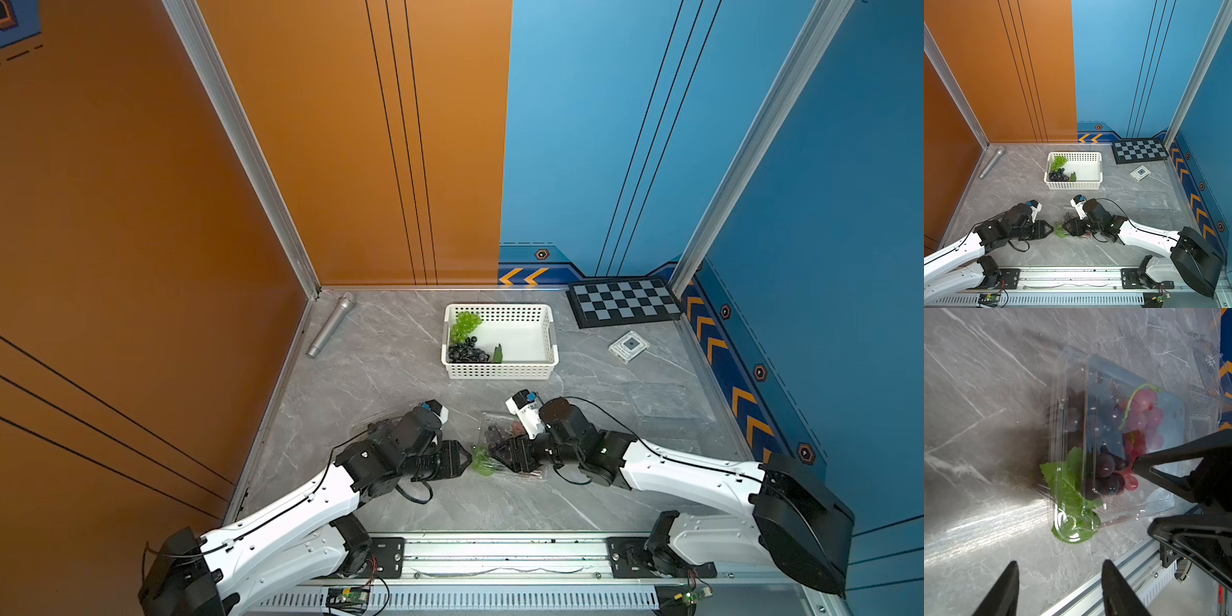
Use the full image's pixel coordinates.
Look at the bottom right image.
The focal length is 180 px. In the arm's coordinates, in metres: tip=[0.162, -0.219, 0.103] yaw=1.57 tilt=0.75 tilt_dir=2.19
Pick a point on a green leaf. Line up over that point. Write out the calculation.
Green leaf: at (1069, 504)
Spot straight below the gripper: (1003, 522)
Offset right in the image ≈ 0.028 m
Offset up in the image ≈ 0.023 m
Image right, in the arm's axes = (cos(yaw), sin(yaw)) = (cos(1.57), sin(1.57)) = (0.001, 1.000)
Image up, in the arm's axes = (-sin(yaw), cos(yaw)) = (-1.000, 0.001)
Move = offset right × image right + offset up × image up = 0.028 × (0.001, 1.000) + 0.023 × (-1.000, 0.001) = (-0.023, 0.028) m
Target = tip + move = (0.162, -0.219) + (-0.023, 0.028) = (0.139, -0.191) m
Length of the move = √((-0.023)² + 0.028²) = 0.036 m
Lined up already (within 0.02 m)? 0.036 ≥ 0.02, so no
